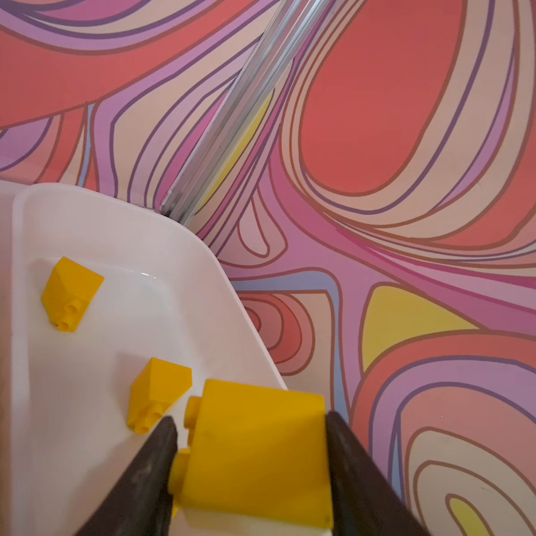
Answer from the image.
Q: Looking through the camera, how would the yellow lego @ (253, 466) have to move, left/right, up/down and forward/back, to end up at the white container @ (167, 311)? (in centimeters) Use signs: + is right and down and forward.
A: (-7.9, -0.3, 22.0)
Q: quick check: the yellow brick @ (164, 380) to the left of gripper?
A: Yes
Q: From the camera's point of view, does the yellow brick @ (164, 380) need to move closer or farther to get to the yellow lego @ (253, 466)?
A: closer
